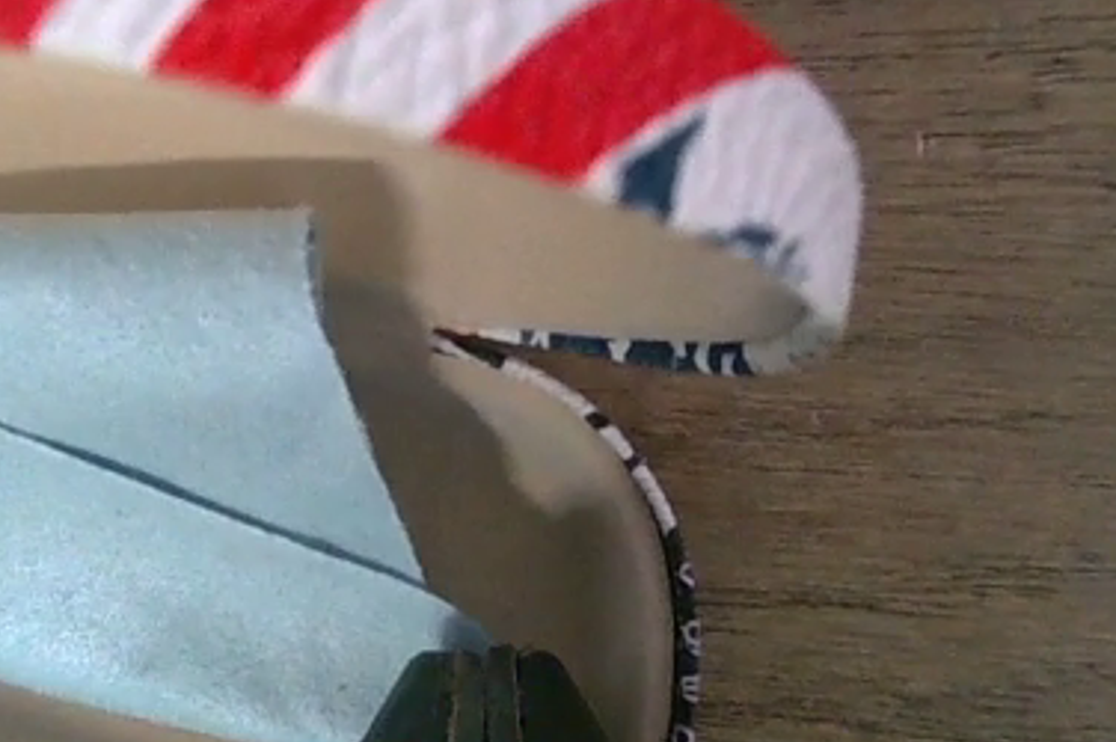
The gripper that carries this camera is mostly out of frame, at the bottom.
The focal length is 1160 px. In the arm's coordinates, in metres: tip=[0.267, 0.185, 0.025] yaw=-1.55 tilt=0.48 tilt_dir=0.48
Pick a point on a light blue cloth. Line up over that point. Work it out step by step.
Light blue cloth: pixel (48, 455)
Going straight down, the gripper lands at: (482, 723)
Gap right in the picture ≈ -0.037 m
Gap up in the picture ≈ 0.022 m
Picture right, in the arm's axes = (cos(yaw), sin(yaw)) = (cos(-1.55), sin(-1.55)) = (0.021, -1.000)
Picture up, in the arm's axes = (-sin(yaw), cos(yaw)) = (1.000, 0.021)
Move = gap right · picture right + gap up · picture up = -0.037 · (0.021, -1.000) + 0.022 · (1.000, 0.021) = (0.021, 0.037) m
Goal = tip + move = (0.267, 0.185) + (0.021, 0.037) = (0.288, 0.222) m
Length of the move = √(0.021² + 0.037²) = 0.043 m
Lined up before the move (within 0.02 m)? 0.043 ≥ 0.02, so no
